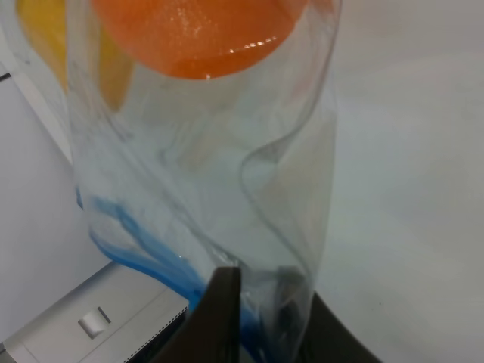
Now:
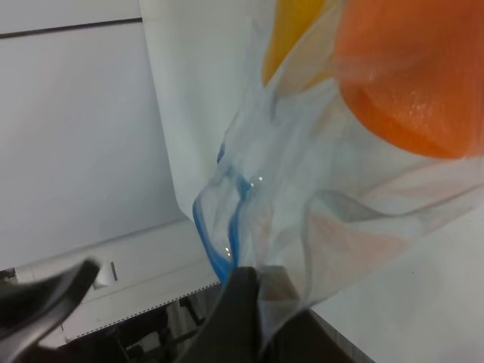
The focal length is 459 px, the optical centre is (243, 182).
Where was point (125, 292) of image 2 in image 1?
[123, 330]
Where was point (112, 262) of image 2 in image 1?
[98, 307]
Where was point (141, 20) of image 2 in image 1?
[9, 74]
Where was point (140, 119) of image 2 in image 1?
[50, 169]
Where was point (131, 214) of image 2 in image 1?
[81, 261]
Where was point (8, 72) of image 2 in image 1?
out of view
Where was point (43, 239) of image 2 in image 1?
[2, 317]
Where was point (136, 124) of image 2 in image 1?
[48, 175]
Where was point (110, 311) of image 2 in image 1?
[115, 353]
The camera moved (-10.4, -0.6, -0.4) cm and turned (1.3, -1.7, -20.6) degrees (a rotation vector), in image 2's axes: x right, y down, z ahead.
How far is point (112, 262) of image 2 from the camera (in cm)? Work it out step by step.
Same point in image 1: (98, 307)
Lens distortion: small
Corrected for the turn = (98, 307) rotated by (-1.3, 1.7, 20.6) degrees = (76, 260)
Shift in x = 76 - 112 = -36 px
Pixels from centre = 76 - 243 = -167 px
Depth = (focal length * move right - pixels from centre * move ahead) / shift = (459 * (-10.4) - (-167) * (-0.4)) / (-36) = (-4773.6 - 66.8) / (-36) = -4840.4 / (-36) = 134.5 cm
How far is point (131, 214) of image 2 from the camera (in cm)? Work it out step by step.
Same point in image 1: (81, 261)
Lens distortion: small
Corrected for the turn = (81, 261) rotated by (-1.3, 1.7, 20.6) degrees = (76, 211)
Shift in x = 76 - 131 = -55 px
Pixels from centre = 76 - 243 = -167 px
Depth = (focal length * move right - pixels from centre * move ahead) / shift = (459 * (-10.4) - (-167) * (-0.4)) / (-55) = (-4773.6 - 66.8) / (-55) = -4840.4 / (-55) = 88.0 cm
